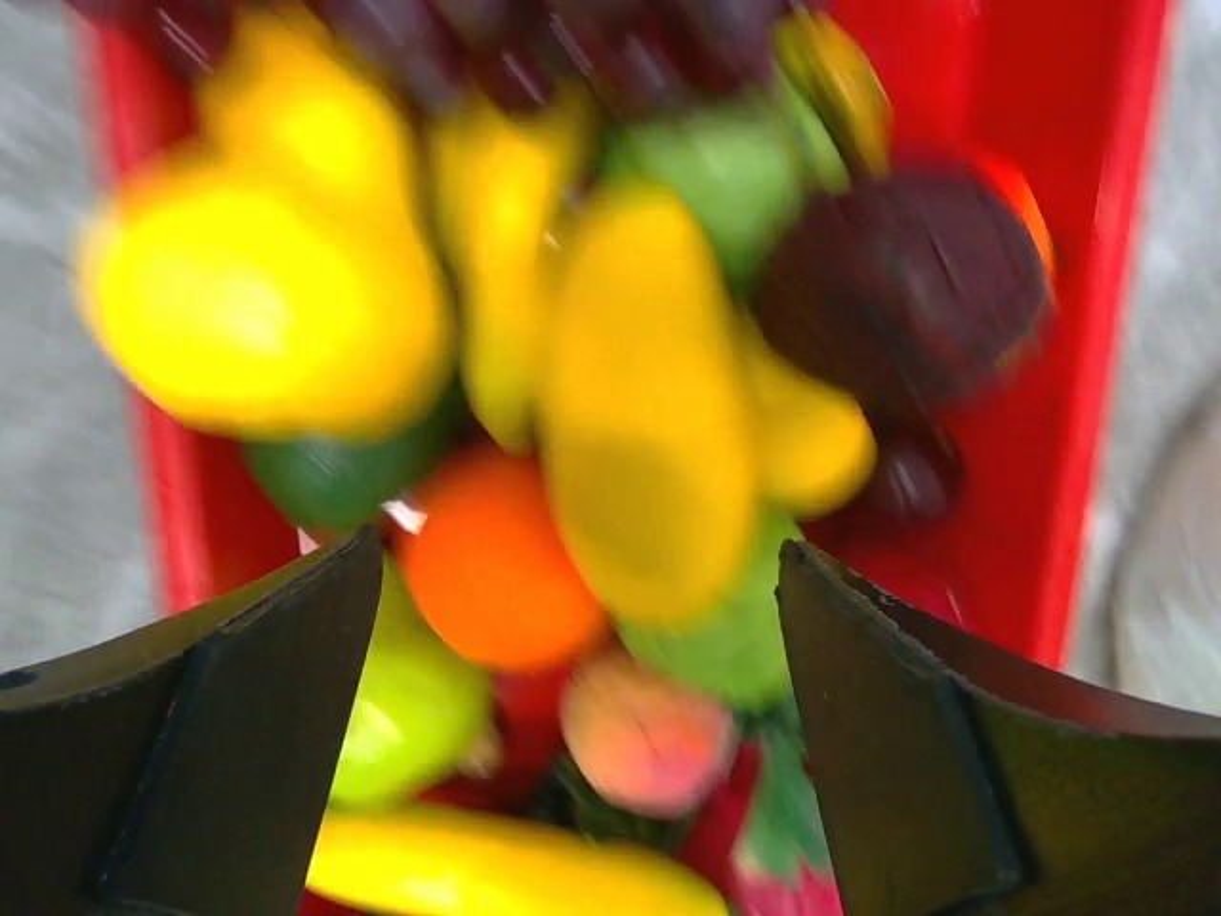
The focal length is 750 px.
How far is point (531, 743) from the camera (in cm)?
31.5
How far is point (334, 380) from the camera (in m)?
0.16
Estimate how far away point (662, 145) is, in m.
0.20
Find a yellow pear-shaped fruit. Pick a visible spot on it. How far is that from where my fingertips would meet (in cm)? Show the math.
Where the fingertips would meet: at (578, 551), depth ≈ 14.9 cm
Yellow pear-shaped fruit: at (641, 405), depth ≈ 18.8 cm
Ahead = object depth - fingertip depth = 18.8 - 14.9 = 3.9 cm
Right of the fingertips ≈ 1.4 cm
Down from the fingertips ≈ -3.2 cm
Distance = √(ahead² + right² + down²) = √(3.9² + 1.4² + (-3.2)²) = 5.2 cm
